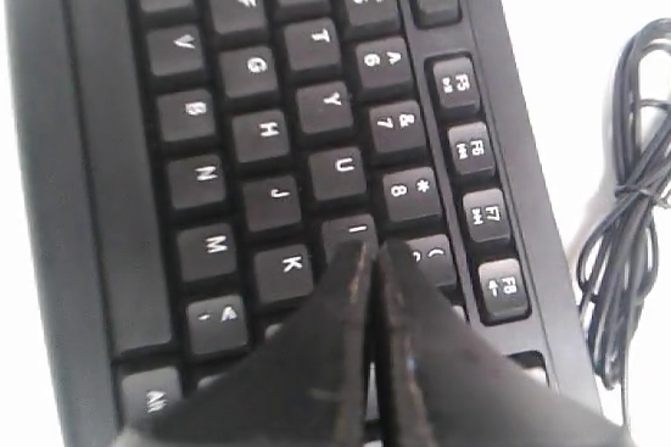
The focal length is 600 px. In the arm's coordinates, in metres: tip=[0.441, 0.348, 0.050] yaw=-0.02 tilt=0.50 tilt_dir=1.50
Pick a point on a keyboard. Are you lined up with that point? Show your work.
Keyboard: pixel (263, 70)
Going straight down, the gripper lands at: (364, 295)
Gap right in the picture ≈ -0.029 m
Gap up in the picture ≈ 0.061 m
Picture right, in the arm's axes = (cos(yaw), sin(yaw)) = (cos(-0.02), sin(-0.02)) = (1.000, -0.020)
Picture up, in the arm's axes = (-sin(yaw), cos(yaw)) = (0.020, 1.000)
Move = gap right × picture right + gap up × picture up = -0.029 × (1.000, -0.020) + 0.061 × (0.020, 1.000) = (-0.028, 0.062) m
Target = tip + move = (0.441, 0.348) + (-0.028, 0.062) = (0.413, 0.410) m
Distance to move = √((-0.028)² + 0.062²) = 0.068 m
Lined up (within 0.02 m)? 0.068 ≥ 0.02, so no
